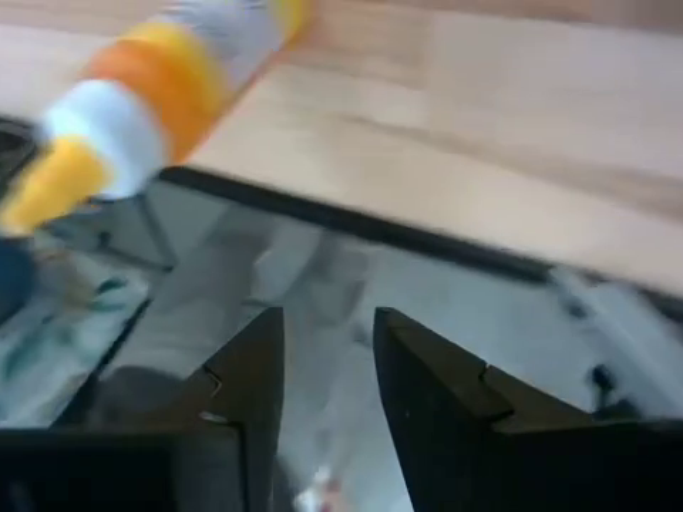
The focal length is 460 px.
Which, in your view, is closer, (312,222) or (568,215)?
(568,215)

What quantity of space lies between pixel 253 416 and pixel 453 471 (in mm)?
34

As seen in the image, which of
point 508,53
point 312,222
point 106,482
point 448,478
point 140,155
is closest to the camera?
point 106,482

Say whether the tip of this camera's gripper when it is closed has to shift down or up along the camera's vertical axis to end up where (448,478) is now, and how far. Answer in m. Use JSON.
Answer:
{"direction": "down", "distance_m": 0.018}

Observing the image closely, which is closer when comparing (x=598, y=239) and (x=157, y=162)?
(x=157, y=162)

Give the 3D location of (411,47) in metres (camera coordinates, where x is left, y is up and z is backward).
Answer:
(-0.023, 0.070, -0.157)

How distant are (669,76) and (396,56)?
7.8cm

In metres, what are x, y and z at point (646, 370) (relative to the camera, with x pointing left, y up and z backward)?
(-0.110, -0.041, -0.179)

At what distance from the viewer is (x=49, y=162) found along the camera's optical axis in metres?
0.099

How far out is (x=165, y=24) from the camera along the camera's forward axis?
0.117 metres

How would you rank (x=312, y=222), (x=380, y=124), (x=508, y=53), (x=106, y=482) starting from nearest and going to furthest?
(x=106, y=482)
(x=508, y=53)
(x=380, y=124)
(x=312, y=222)

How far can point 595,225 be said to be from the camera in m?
0.184

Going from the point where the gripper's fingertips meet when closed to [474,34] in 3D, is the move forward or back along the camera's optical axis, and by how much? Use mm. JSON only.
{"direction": "forward", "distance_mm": 37}

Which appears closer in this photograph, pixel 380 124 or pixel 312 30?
pixel 312 30

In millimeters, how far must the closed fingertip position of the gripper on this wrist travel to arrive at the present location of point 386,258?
137

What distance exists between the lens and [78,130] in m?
0.098

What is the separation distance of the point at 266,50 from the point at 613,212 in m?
0.135

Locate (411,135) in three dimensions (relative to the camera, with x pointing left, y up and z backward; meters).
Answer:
(-0.027, 0.047, -0.183)

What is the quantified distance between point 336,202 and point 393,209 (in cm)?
2.9

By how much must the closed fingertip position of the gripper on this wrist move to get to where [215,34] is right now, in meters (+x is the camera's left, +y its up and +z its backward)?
(0.033, 0.078, -0.012)

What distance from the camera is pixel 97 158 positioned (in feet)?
0.331

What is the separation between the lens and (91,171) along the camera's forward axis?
0.101 metres

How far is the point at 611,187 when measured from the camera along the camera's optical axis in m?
0.170

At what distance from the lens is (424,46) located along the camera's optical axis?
0.508 ft

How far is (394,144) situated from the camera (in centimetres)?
18.9

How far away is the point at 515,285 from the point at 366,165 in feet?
0.297

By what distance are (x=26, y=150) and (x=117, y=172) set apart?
215 mm
